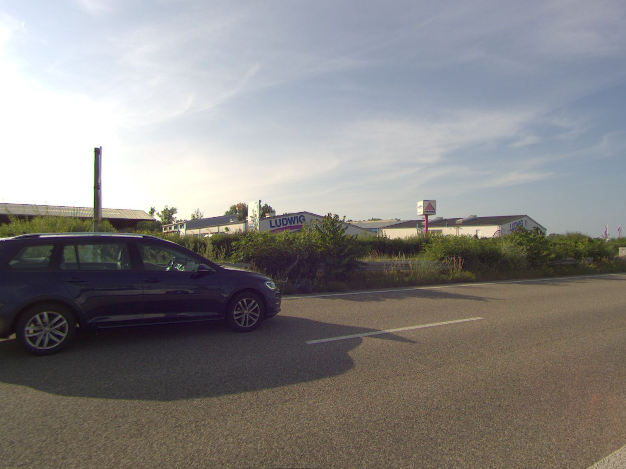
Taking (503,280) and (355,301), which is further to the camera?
(503,280)

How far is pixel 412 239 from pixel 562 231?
28323 millimetres

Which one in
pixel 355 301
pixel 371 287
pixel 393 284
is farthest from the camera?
pixel 393 284

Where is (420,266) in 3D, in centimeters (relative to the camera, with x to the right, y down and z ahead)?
(363, 105, 1324)

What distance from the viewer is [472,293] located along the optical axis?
403 inches

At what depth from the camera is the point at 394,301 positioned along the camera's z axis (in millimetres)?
8879

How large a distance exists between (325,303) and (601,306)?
6.16 m

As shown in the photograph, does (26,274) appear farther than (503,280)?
No

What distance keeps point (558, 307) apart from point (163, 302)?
8.13 m

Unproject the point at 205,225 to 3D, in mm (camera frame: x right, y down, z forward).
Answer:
(-19860, -1600, 70833)

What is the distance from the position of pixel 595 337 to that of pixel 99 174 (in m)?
9.87

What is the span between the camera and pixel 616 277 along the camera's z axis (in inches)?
607

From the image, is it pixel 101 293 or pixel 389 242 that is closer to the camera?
pixel 101 293

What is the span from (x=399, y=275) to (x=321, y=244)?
2812 millimetres

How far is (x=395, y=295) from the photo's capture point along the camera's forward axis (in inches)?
381

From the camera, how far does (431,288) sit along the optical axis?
11289 millimetres

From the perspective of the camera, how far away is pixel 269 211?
6532 cm

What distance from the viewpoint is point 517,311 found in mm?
7991

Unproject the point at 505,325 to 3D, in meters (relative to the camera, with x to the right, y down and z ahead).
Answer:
(3.28, 1.49, 6.66)

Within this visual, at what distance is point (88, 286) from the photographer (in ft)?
15.8

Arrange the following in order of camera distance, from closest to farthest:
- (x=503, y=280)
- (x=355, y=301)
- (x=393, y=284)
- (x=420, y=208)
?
(x=355, y=301) → (x=393, y=284) → (x=503, y=280) → (x=420, y=208)

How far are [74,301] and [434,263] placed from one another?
10.9 m

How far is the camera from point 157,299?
5.33m
